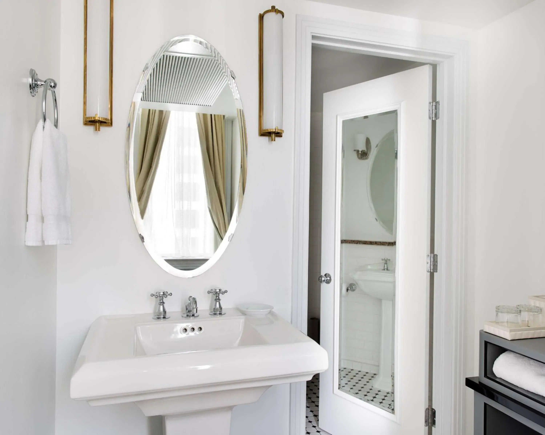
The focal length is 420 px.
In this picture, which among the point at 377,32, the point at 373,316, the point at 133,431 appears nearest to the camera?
the point at 133,431

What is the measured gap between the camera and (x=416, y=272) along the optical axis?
88.6 inches

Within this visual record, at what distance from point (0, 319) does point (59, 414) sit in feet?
2.77

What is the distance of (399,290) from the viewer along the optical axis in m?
2.32

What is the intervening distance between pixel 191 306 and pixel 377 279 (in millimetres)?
1180

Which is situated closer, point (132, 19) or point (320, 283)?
point (132, 19)

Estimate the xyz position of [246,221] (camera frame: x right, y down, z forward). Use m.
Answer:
(-0.12, 0.02, 1.86)

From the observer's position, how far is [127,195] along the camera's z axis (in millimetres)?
1699

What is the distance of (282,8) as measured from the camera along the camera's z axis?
75.1 inches

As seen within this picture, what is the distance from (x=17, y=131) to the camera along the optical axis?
113 cm

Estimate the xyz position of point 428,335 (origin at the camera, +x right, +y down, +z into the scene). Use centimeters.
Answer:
(85, 64, 227)

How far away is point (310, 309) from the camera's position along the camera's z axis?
4035 millimetres

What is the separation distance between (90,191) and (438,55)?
1838 millimetres

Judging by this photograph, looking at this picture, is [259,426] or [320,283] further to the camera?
[320,283]

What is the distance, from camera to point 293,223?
192 centimetres

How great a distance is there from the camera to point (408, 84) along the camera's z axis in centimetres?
228

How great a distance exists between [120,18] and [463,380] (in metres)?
2.36

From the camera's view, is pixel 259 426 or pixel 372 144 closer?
pixel 259 426

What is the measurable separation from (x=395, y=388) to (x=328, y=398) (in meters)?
0.42

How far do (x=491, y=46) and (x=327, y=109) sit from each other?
91 cm

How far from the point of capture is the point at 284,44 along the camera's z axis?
1918 mm

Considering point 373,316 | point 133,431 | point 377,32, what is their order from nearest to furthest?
1. point 133,431
2. point 377,32
3. point 373,316

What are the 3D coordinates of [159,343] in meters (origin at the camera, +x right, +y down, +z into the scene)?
(-0.43, 0.48, 1.58)
